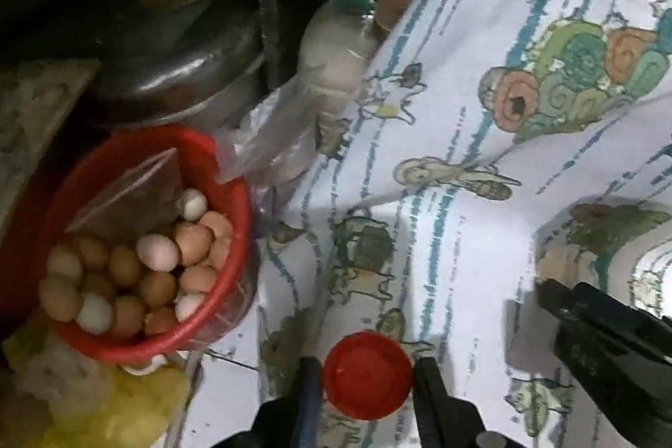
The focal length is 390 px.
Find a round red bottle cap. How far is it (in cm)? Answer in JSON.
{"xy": [369, 373], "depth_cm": 12.3}
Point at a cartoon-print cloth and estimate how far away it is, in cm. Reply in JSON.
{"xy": [623, 34], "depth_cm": 9.7}
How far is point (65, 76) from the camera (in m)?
0.263
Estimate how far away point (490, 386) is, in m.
0.224
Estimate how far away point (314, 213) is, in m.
0.212
